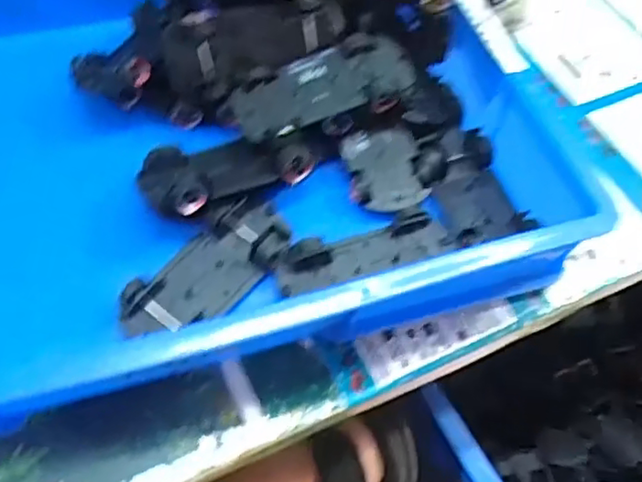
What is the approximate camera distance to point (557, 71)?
1.922 ft

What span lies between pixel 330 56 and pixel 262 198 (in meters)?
0.12

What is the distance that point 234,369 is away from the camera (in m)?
0.39

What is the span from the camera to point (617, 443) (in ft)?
1.93

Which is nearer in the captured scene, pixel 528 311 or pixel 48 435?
pixel 48 435

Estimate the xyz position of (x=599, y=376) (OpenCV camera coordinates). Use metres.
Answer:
(0.281, 0.136, 0.634)

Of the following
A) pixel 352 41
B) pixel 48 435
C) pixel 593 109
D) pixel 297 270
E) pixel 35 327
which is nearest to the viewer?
pixel 48 435

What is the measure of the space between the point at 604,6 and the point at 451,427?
0.47m

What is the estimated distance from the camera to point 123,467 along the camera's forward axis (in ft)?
1.20

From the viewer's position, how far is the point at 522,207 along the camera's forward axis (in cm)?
46.5

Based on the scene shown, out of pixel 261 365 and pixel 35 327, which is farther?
pixel 35 327

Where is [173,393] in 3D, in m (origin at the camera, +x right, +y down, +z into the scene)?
(-0.093, 0.096, 0.394)

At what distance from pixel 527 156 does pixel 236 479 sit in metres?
0.32

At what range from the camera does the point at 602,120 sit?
556mm

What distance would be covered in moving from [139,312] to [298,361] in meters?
0.11

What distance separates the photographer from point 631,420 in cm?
59.8

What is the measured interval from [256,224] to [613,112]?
34.4cm

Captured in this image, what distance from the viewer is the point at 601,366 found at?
63.8 cm

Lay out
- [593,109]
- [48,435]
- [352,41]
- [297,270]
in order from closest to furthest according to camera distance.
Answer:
[48,435] → [297,270] → [352,41] → [593,109]

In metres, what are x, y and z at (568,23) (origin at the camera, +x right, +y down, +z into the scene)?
(0.251, -0.221, 0.639)

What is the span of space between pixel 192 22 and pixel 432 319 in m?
0.27

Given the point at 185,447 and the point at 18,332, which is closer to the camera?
the point at 185,447

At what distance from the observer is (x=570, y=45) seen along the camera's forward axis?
615 millimetres
